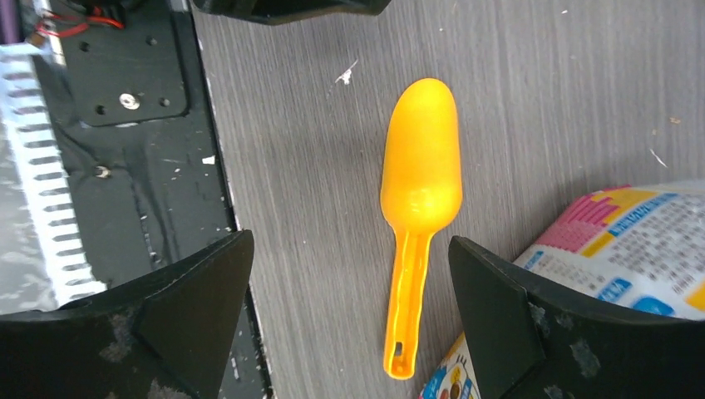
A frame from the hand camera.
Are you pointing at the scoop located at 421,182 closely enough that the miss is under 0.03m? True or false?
false
